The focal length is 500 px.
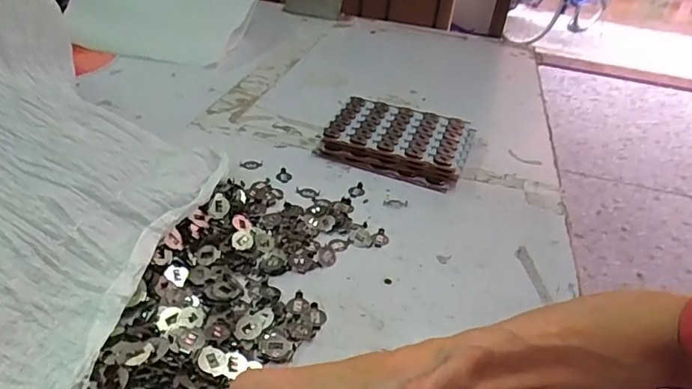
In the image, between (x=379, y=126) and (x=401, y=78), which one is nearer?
(x=379, y=126)

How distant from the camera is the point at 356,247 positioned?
0.418 m

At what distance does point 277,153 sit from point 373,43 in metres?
0.508

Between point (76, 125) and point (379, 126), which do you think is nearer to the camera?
point (76, 125)

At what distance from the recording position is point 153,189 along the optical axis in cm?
37.9

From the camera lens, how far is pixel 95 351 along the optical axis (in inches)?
10.71

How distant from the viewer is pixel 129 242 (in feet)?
1.123

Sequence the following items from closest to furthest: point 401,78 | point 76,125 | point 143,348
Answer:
point 143,348, point 76,125, point 401,78

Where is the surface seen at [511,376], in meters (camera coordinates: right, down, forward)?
(0.084, 0.093, 0.255)

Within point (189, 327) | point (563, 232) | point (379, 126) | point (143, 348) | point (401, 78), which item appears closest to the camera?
point (143, 348)

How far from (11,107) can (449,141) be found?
390 mm

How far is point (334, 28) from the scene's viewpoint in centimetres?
94.0

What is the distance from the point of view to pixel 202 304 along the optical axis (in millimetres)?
346

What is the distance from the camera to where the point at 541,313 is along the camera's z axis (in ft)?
0.940

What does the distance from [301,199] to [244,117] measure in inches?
7.13

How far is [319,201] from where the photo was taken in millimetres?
471

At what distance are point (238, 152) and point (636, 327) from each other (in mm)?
389

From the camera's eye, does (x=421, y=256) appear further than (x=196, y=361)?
Yes

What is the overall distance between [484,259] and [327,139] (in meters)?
0.207

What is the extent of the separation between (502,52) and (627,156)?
1.884m

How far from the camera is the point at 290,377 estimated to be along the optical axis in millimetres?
207

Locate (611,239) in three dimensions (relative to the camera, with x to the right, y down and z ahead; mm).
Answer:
(976, 167, 1846)

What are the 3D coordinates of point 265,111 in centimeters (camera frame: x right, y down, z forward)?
(-10.0, -10.3, 62.4)
